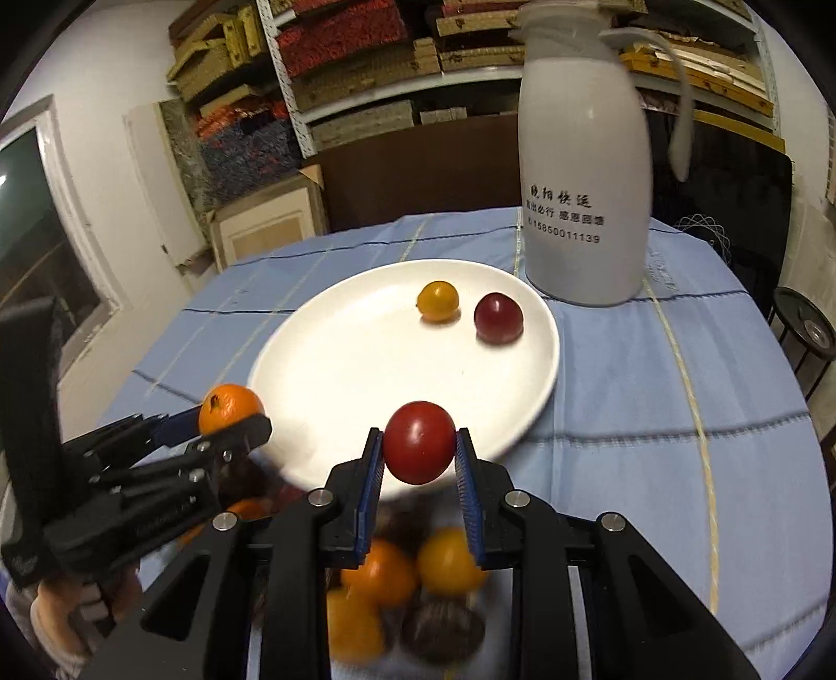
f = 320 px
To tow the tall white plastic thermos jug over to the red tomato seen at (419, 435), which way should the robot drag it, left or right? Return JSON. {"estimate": "left"}
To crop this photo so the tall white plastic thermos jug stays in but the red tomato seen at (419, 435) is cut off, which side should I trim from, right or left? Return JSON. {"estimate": "left"}
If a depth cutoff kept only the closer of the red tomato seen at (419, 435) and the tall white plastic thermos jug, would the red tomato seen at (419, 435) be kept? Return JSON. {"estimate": "yes"}
